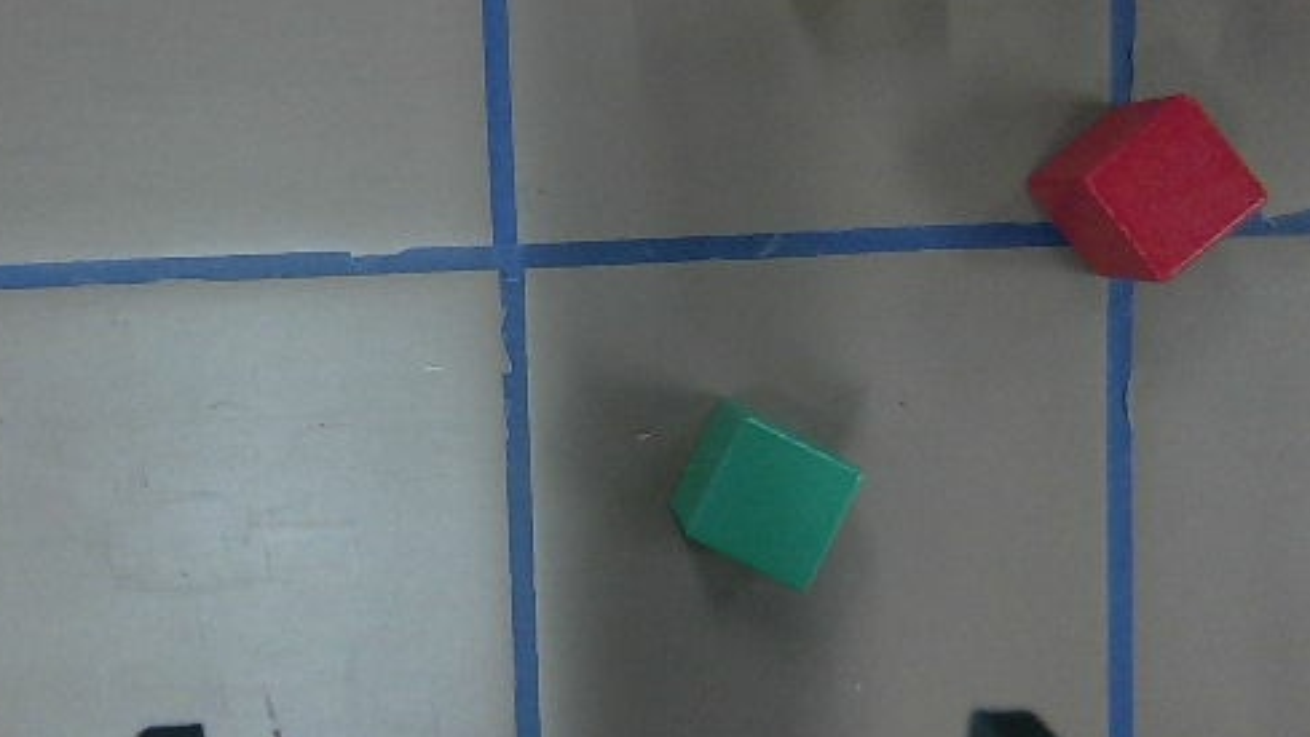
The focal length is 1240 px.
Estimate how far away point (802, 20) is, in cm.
48.5
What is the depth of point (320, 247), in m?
0.495
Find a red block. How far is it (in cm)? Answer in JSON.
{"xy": [1150, 186], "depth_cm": 43.7}
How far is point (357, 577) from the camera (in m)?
0.504
